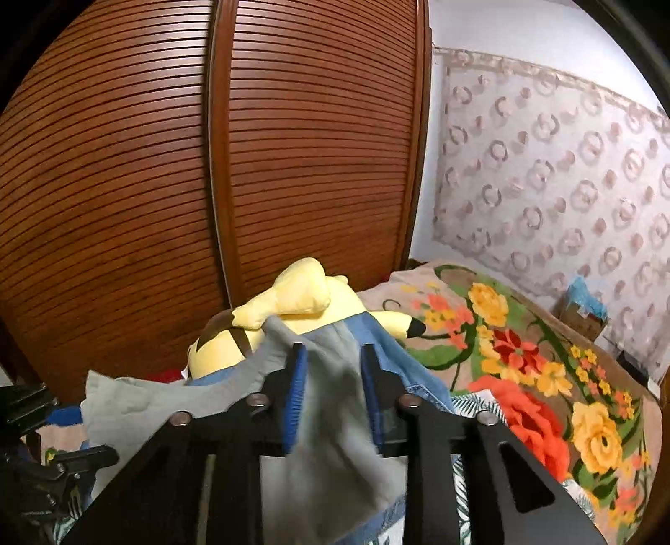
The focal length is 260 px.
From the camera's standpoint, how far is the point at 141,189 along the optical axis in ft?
1.420

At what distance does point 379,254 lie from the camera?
3.398 feet

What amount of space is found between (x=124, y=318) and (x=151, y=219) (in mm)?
262

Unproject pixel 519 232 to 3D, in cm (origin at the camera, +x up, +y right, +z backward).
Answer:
(35.0, 118.2, -132.2)

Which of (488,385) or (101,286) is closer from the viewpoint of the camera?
(101,286)

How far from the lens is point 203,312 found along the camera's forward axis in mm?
685

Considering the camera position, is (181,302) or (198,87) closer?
(198,87)

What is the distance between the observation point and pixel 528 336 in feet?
2.280

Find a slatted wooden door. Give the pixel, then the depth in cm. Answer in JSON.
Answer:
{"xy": [209, 167], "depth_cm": 51.2}

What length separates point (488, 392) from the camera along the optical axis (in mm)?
512

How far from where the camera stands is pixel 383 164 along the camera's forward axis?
2.678 ft

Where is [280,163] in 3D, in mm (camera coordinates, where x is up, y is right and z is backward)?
(312, -122, -603)

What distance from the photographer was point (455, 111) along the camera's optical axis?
1.373 metres

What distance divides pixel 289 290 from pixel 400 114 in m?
0.731

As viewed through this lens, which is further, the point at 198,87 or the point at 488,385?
the point at 488,385

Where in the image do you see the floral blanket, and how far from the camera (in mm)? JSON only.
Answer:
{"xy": [523, 360], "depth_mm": 607}

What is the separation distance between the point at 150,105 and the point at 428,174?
1795 mm

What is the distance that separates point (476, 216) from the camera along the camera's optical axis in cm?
154.5

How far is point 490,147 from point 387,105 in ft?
3.513
